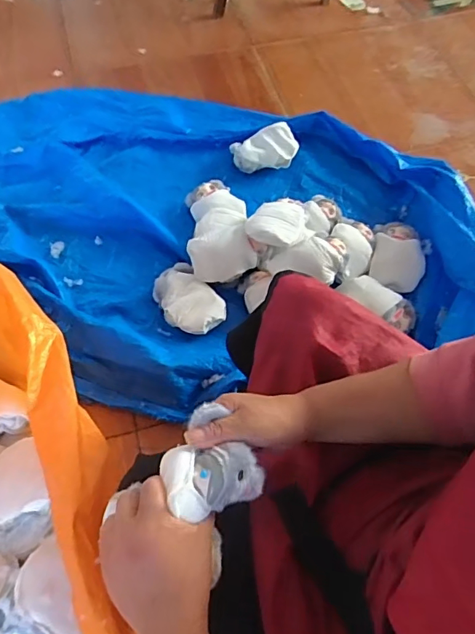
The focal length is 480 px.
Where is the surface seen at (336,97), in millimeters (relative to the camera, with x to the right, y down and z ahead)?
(317, -699, 1543)

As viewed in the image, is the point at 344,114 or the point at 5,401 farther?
the point at 344,114

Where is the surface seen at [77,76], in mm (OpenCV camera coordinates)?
(-508, -764, 1535)

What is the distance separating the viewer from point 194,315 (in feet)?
3.422

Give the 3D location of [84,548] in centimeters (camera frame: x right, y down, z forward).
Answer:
(-18.0, 27.3, 57.1)

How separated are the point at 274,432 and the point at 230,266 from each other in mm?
653

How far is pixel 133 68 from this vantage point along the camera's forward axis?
1546mm

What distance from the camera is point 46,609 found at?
0.655 meters

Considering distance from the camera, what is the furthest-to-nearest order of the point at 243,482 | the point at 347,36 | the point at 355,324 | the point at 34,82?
the point at 347,36
the point at 34,82
the point at 355,324
the point at 243,482

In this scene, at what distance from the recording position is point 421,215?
119.5 cm

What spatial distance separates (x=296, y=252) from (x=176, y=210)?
36.5cm

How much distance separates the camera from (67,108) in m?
1.370

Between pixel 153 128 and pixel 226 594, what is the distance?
122.1cm

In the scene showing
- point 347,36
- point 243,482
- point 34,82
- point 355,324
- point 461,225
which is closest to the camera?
point 243,482

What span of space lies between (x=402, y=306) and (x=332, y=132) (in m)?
0.561

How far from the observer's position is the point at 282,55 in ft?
5.207

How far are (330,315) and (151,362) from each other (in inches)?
20.17

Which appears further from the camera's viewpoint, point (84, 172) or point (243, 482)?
point (84, 172)

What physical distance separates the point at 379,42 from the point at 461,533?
69.39 inches

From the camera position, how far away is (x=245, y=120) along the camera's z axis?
4.550 ft

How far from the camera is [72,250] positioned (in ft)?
3.860

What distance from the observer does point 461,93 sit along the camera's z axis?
1469 mm

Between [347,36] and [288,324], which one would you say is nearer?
[288,324]
